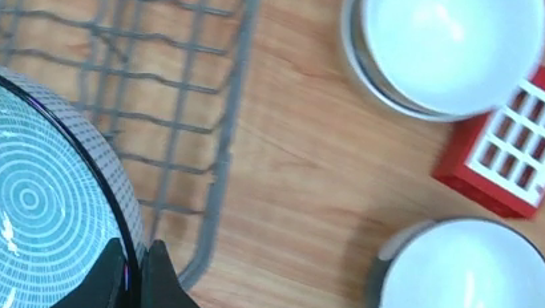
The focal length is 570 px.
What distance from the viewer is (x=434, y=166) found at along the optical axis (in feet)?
1.46

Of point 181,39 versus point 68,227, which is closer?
point 68,227

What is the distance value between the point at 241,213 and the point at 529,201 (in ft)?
0.63

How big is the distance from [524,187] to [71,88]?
318mm

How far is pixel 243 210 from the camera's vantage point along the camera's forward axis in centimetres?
41.1

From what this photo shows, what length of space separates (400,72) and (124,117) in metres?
0.18

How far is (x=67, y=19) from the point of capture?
0.40 metres

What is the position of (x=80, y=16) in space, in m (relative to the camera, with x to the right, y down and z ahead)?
(-0.139, -0.100, 0.399)

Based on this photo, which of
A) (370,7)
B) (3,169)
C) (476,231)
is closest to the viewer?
(3,169)

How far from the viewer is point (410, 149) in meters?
0.44

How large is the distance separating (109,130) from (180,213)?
0.254 feet

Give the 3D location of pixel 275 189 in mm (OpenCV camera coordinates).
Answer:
(1, 26, 418)

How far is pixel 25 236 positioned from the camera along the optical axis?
163 mm

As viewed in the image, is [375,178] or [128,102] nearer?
[128,102]

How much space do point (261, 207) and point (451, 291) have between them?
13.2 cm

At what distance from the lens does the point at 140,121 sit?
1.315ft

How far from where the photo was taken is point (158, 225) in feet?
1.30

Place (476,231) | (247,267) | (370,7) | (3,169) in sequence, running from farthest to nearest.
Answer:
(247,267)
(476,231)
(370,7)
(3,169)

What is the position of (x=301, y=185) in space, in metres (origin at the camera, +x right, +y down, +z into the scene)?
(0.018, 0.023, 0.422)

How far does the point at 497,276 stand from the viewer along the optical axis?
38.1 cm

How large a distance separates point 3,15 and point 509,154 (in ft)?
1.20

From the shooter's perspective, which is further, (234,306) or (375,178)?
(375,178)

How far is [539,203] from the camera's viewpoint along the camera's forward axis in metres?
0.42
